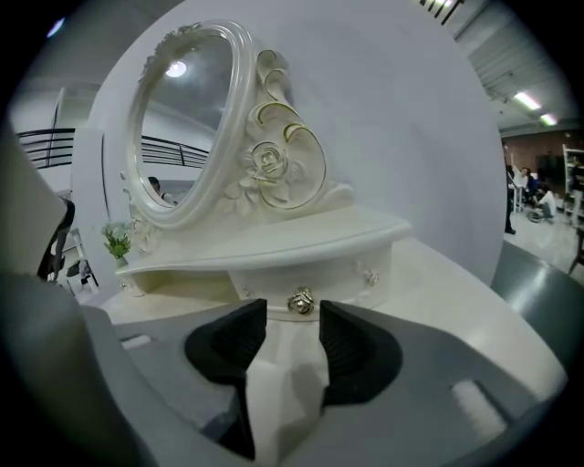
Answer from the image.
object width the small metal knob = 2.6 cm
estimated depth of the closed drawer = 12.8 cm
